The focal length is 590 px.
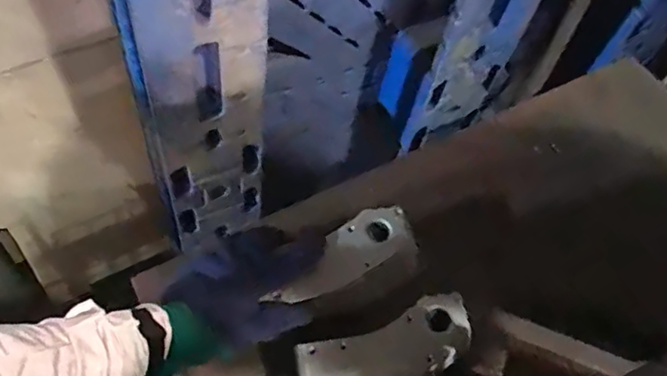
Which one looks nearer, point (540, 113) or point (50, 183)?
point (540, 113)

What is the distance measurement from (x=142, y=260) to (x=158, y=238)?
0.062 m

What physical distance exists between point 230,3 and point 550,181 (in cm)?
45.9

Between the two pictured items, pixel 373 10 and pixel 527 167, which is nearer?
pixel 527 167

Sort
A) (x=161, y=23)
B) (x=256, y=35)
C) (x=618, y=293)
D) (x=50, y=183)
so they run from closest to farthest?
(x=161, y=23)
(x=256, y=35)
(x=618, y=293)
(x=50, y=183)

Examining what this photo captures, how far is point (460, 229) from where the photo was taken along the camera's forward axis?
71.6 cm

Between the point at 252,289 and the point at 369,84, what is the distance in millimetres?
581

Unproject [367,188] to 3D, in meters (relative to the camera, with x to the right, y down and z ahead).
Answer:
(0.041, 0.001, 0.712)

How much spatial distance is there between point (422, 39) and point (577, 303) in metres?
0.465

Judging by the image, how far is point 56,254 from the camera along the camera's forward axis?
44.24 inches

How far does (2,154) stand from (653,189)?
2.980 ft

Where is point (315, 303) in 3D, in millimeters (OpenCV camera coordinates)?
(-18, 113, 575)

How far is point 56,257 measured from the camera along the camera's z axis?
3.694 ft

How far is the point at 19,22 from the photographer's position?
0.696 meters

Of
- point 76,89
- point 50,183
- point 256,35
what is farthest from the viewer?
point 50,183

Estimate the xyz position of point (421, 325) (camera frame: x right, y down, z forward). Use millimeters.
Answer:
(83, 130, 560)

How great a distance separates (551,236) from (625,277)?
0.102m

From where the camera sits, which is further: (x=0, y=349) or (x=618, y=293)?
(x=618, y=293)

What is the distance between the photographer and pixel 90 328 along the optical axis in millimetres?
427

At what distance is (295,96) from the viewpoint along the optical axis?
0.987m

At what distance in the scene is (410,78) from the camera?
99.4cm

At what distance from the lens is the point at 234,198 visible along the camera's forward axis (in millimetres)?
912

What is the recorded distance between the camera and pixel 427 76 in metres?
0.914
